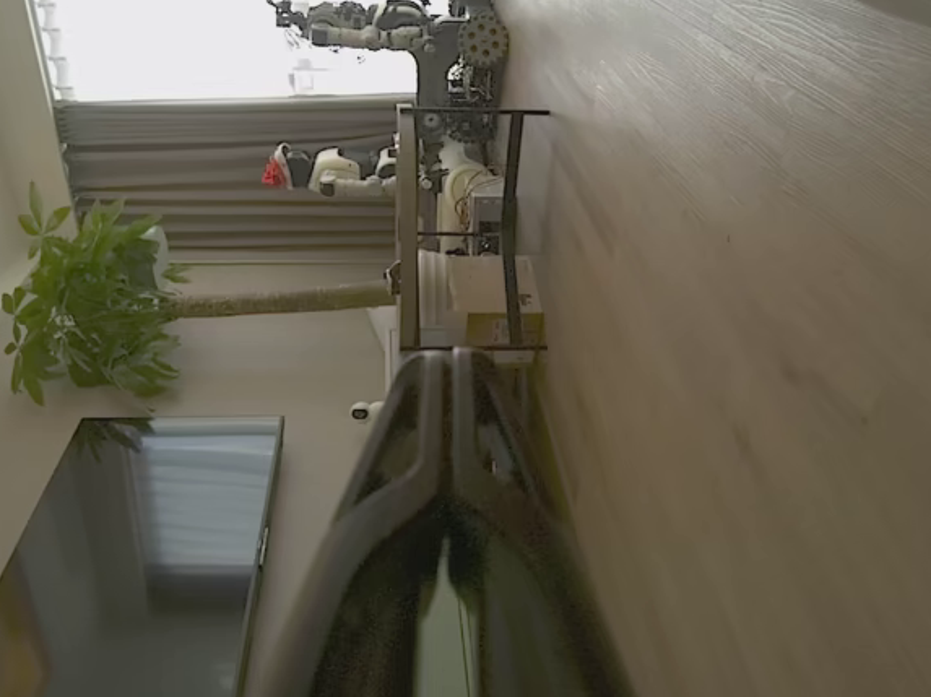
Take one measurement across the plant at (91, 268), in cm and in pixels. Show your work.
Physical span ≈ 91.4 cm
Endpoints: (86, 389), (95, 201)
Span in pixels = √((95 - 86)² + (389 - 201)²) = 188 px
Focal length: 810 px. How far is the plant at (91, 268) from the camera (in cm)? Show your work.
Depth = focal length · physical span / span in pixels = 810 · 91.4 / 188 = 393.8 cm
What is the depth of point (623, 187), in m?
1.741
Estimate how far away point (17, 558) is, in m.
2.703
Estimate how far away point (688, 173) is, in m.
1.352
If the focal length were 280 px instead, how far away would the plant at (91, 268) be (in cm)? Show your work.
Depth = focal length · physical span / span in pixels = 280 · 91.4 / 188 = 136.1 cm
